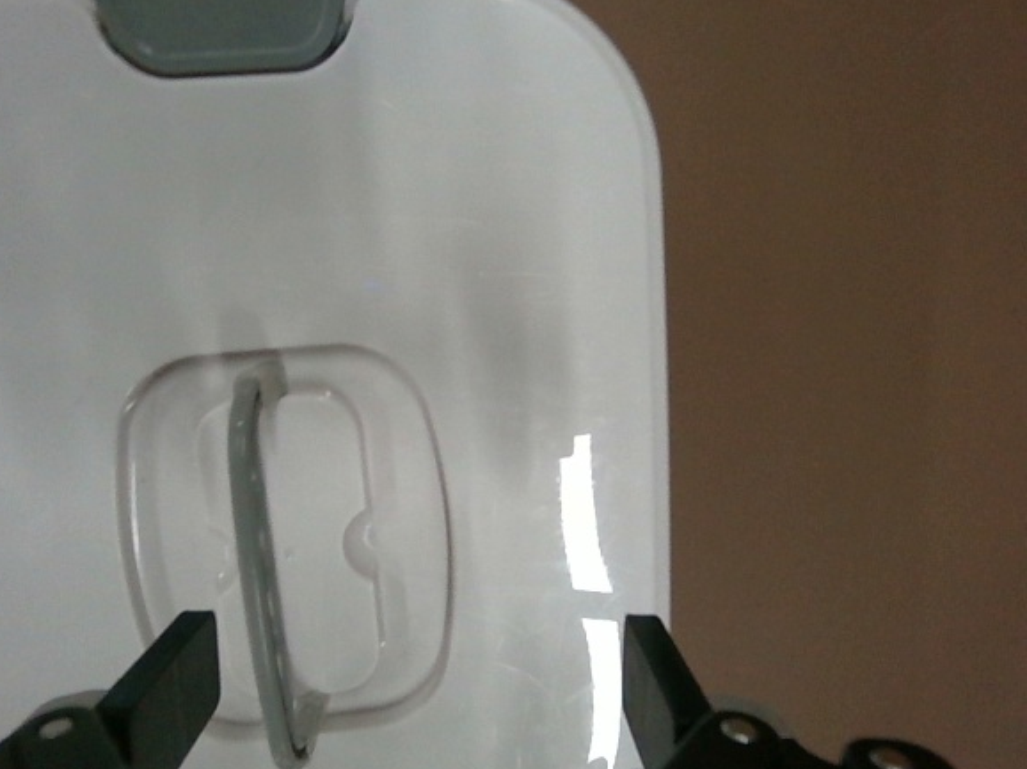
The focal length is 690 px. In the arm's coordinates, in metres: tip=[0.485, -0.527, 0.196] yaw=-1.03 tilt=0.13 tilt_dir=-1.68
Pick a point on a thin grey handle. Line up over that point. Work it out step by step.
Thin grey handle: pixel (294, 711)
Where the gripper would land: (414, 562)
Offset right in the picture: about -0.040 m
Offset up in the picture: about -0.049 m
Picture right, in the arm's axes = (cos(yaw), sin(yaw)) = (cos(-1.03), sin(-1.03)) = (0.515, -0.857)
Picture up, in the arm's axes = (-sin(yaw), cos(yaw)) = (0.857, 0.515)
Move = offset right * picture right + offset up * picture up = -0.040 * (0.515, -0.857) + (-0.049) * (0.857, 0.515) = (-0.063, 0.009) m
Target = tip + move = (0.485, -0.527) + (-0.063, 0.009) = (0.422, -0.518) m
Length of the move = sqrt((-0.063)^2 + 0.009^2) = 0.064 m
Already lined up (within 0.02 m)? 0.064 >= 0.02, so no
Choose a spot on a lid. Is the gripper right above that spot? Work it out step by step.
Lid: pixel (306, 338)
Where the gripper would land: (414, 562)
Offset right in the picture: about -0.029 m
Offset up in the picture: about 0.071 m
Picture right, in the arm's axes = (cos(yaw), sin(yaw)) = (cos(-1.03), sin(-1.03)) = (0.515, -0.857)
Picture up, in the arm's axes = (-sin(yaw), cos(yaw)) = (0.857, 0.515)
Move = offset right * picture right + offset up * picture up = -0.029 * (0.515, -0.857) + 0.071 * (0.857, 0.515) = (0.046, 0.061) m
Target = tip + move = (0.485, -0.527) + (0.046, 0.061) = (0.531, -0.466) m
Length of the move = sqrt(0.046^2 + 0.061^2) = 0.076 m
Lined up (within 0.02 m)? 0.076 >= 0.02, so no
